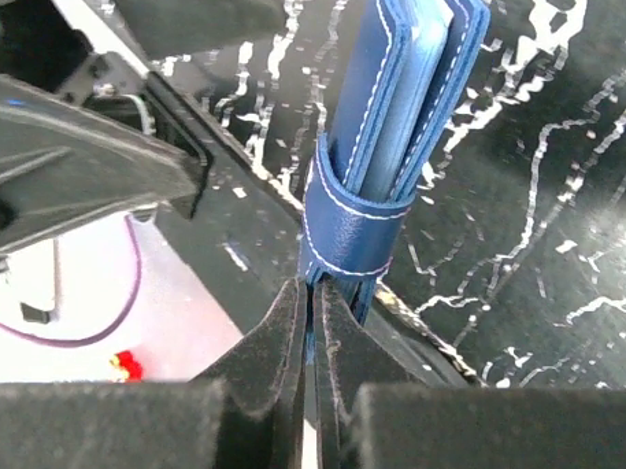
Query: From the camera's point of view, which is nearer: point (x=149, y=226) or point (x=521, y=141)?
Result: point (x=521, y=141)
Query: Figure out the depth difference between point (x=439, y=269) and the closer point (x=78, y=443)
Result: 10.6 in
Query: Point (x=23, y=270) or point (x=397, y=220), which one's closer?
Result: point (x=397, y=220)
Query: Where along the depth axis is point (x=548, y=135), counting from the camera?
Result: 9.7 in
